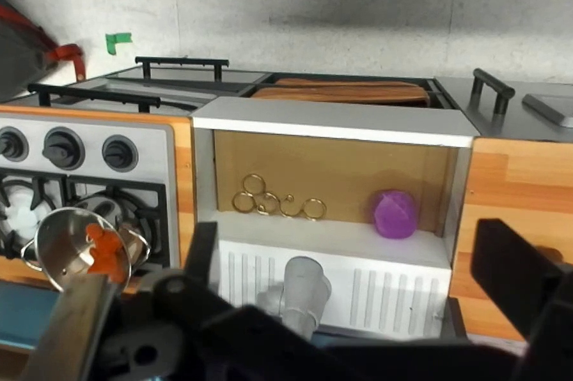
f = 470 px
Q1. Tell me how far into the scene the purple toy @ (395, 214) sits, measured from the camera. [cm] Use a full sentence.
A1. The camera is separated from the purple toy @ (395, 214) by 62.0 centimeters.

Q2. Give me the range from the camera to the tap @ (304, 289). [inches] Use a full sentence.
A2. Relative to the camera, the tap @ (304, 289) sits at a depth of 22.0 inches.

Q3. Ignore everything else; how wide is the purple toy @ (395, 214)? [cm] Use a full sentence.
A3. The span of the purple toy @ (395, 214) from edge to edge is 5.9 centimeters.

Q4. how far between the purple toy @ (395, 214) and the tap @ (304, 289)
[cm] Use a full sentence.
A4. As the crow flies, the purple toy @ (395, 214) to the tap @ (304, 289) is 16.4 centimeters.

